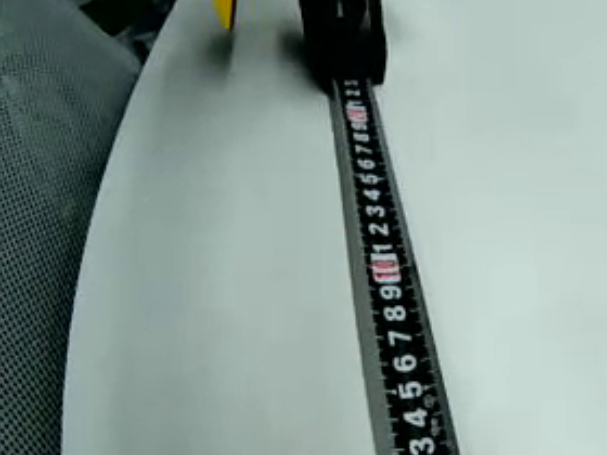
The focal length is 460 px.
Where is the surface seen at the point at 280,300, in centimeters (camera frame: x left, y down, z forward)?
(1.0, 3.0, 18.9)

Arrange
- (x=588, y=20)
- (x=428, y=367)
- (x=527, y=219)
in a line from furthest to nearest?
(x=588, y=20) → (x=527, y=219) → (x=428, y=367)

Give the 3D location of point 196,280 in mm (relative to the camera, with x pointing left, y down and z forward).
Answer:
(50, 23, 207)

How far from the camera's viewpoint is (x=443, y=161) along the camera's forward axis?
0.21m

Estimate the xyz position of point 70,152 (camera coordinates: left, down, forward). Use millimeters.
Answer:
(168, -58, 297)

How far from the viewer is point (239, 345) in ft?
0.59

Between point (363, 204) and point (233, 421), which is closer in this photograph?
point (233, 421)

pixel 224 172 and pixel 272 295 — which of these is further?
pixel 224 172

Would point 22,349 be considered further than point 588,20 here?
No

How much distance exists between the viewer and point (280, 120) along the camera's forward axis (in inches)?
10.28

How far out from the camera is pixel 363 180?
0.21m

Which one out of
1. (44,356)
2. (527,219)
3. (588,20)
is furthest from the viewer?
(588,20)

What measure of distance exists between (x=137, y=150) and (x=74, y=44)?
14.4cm

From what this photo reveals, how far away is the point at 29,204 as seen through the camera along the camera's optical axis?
0.26 metres

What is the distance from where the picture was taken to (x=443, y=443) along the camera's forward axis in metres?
0.14

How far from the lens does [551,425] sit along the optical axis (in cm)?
13.0

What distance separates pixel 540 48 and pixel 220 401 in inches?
10.91

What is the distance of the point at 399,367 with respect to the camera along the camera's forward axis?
0.510 ft

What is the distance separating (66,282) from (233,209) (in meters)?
0.12

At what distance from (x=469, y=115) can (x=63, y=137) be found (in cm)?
26.9

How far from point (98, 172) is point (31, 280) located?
0.10 m

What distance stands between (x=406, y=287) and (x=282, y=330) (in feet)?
0.17

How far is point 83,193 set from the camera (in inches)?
11.59
